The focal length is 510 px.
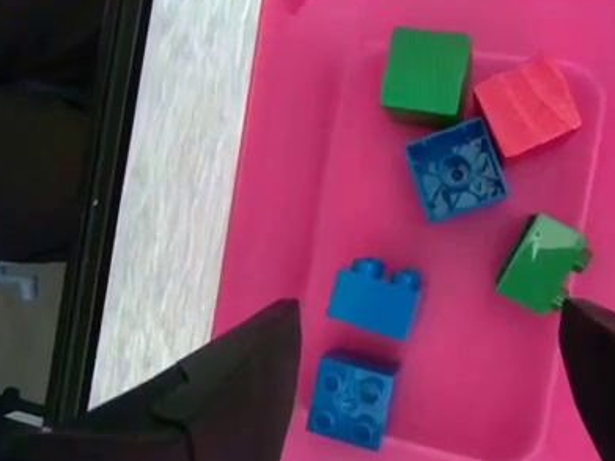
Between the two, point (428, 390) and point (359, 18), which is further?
point (428, 390)

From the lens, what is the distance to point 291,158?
8.23 inches

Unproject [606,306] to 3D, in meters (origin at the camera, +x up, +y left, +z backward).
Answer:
(-0.025, -0.097, -0.155)

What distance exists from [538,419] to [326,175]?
0.139 m

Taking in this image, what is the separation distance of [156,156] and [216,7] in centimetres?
7.7

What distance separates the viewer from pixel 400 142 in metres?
0.222

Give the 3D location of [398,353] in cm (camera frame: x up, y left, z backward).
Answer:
(-5.5, -4.1, -22.4)

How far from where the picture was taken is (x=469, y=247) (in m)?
0.212

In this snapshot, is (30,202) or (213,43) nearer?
(213,43)

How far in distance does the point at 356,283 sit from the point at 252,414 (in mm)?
125

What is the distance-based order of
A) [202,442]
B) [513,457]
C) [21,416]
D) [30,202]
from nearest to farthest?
[202,442] → [513,457] → [21,416] → [30,202]

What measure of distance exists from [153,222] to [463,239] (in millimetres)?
151

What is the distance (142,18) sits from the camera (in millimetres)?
266

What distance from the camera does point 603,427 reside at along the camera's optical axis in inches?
3.27

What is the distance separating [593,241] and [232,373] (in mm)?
163

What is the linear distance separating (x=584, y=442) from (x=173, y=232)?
0.656 feet

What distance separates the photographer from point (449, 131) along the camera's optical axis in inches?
7.45

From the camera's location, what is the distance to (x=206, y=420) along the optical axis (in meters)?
0.063

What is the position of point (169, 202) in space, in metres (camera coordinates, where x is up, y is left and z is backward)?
(0.014, 0.066, -0.263)

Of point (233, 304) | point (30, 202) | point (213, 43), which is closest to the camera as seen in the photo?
point (233, 304)

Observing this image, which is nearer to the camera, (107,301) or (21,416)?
(107,301)

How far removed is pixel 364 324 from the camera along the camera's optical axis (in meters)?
0.199

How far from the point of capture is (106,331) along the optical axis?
276 mm
